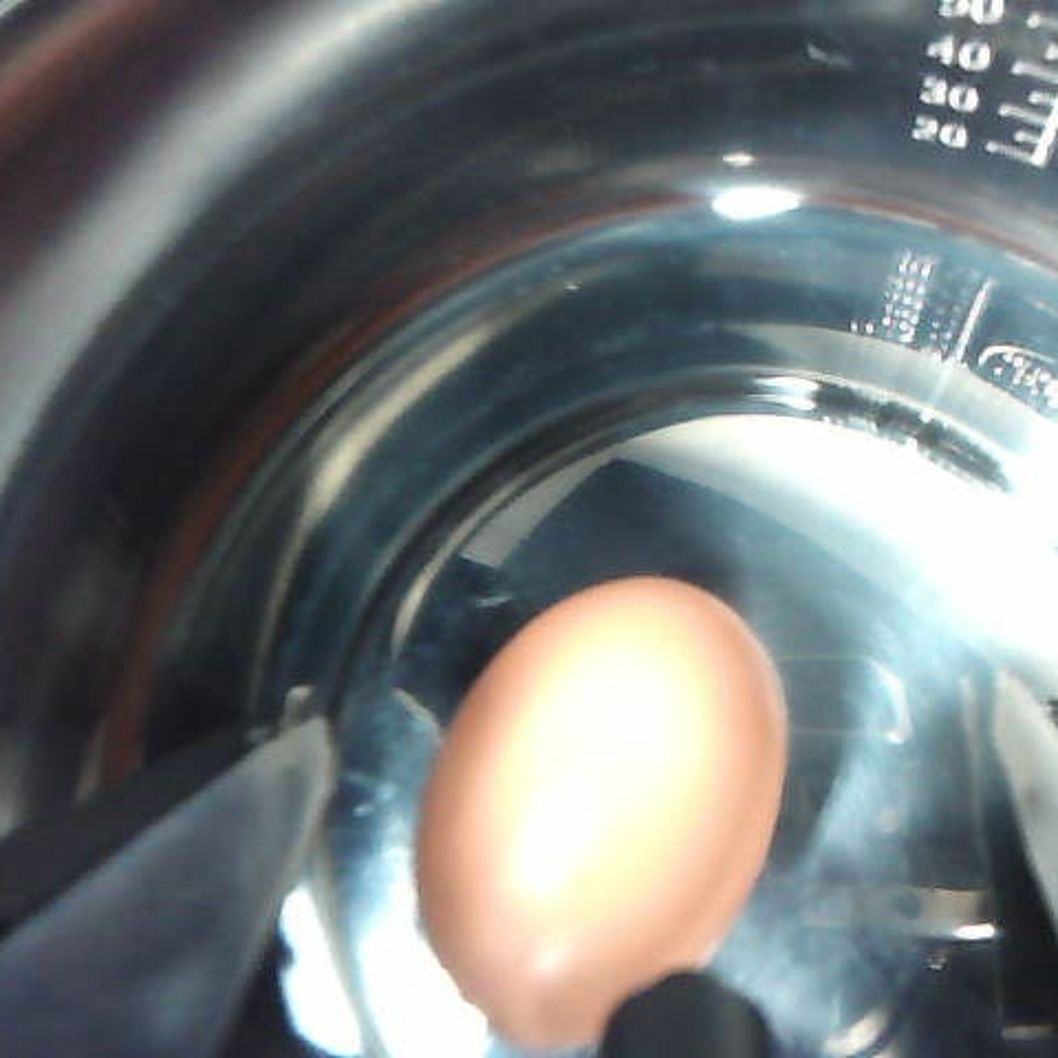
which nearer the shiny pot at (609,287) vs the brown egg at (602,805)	The brown egg.
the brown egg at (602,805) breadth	41 millimeters.
